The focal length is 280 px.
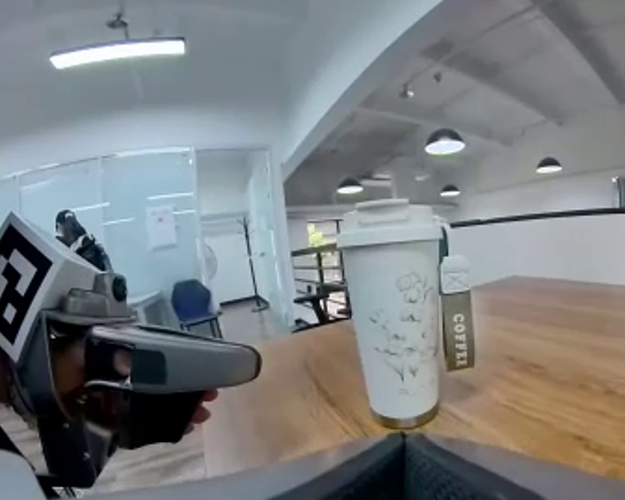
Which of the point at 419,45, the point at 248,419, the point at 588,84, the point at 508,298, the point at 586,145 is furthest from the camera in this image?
the point at 586,145

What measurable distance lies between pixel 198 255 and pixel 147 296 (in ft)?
2.666

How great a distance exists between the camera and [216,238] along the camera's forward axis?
5.476 metres

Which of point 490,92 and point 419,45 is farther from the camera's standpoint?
point 490,92

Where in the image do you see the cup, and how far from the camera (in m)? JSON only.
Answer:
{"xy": [402, 316], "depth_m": 0.206}

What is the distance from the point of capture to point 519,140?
529.3cm

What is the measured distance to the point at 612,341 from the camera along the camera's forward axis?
0.247 m

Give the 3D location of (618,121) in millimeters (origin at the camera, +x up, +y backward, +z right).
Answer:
(2874, -3213, 5496)

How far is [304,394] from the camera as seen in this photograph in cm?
32.7

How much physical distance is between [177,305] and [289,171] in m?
2.327

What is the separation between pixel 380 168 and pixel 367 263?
616.7cm

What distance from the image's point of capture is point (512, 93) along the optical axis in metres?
3.985

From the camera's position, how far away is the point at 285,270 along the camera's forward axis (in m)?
3.991

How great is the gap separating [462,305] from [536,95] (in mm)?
6156

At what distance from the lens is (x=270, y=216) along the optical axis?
13.300 feet

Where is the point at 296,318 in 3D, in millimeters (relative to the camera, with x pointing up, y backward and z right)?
(-974, -4054, -249)

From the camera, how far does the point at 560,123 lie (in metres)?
4.352

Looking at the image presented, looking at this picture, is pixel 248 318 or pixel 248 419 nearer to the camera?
pixel 248 419
